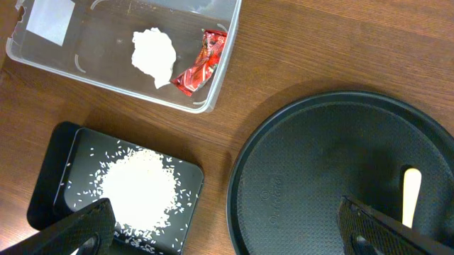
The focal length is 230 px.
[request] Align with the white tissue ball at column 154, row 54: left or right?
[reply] Hmm, left.
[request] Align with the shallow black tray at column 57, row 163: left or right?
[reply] Hmm, left.
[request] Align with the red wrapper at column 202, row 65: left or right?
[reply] Hmm, left.
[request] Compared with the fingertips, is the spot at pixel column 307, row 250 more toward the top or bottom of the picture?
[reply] The spot at pixel column 307, row 250 is closer to the bottom edge than the fingertips.
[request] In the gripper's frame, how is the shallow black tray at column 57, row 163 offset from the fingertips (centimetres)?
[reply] The gripper should go 30.3 cm left, 16.2 cm down and 26.5 cm forward.
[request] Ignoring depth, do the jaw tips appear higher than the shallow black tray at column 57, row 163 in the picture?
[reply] No.
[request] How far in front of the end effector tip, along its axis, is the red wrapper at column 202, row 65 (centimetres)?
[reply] Close to 30.6 cm.
